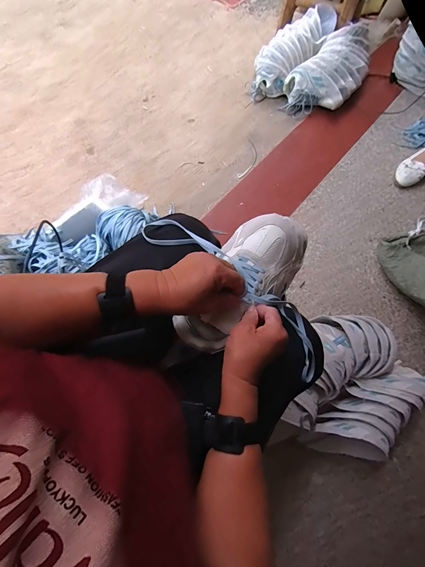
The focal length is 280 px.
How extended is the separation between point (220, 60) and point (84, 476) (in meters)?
1.502

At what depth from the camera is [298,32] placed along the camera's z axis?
105.8 centimetres

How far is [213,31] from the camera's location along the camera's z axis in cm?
126.8

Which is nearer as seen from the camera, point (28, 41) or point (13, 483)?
point (13, 483)

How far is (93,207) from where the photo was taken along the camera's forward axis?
795 millimetres

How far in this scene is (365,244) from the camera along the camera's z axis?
977 mm

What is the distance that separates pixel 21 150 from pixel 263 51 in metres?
1.001

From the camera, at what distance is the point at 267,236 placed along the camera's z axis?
421mm

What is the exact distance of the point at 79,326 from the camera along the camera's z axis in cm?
30.8

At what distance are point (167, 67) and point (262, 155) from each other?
0.623 metres

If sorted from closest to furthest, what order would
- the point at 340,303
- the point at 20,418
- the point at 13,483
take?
the point at 13,483, the point at 20,418, the point at 340,303

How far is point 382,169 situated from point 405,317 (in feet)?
1.842

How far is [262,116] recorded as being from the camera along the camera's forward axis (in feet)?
3.660

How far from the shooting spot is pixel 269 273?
42.6 cm

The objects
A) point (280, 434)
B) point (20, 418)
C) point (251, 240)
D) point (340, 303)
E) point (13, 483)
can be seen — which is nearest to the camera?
point (13, 483)

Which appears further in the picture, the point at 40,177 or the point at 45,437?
the point at 40,177

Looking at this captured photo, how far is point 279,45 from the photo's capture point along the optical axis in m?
1.056

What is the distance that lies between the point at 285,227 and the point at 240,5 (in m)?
1.536

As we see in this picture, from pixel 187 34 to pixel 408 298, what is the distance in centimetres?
143.1

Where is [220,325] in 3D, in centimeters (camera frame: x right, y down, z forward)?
(1.1, 6.0, 39.9)

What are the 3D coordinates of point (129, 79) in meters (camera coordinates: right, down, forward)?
(-0.345, -0.851, 1.173)

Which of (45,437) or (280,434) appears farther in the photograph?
(280,434)

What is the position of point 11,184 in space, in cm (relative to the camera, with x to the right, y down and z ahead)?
(-73.1, -36.0, 101.9)
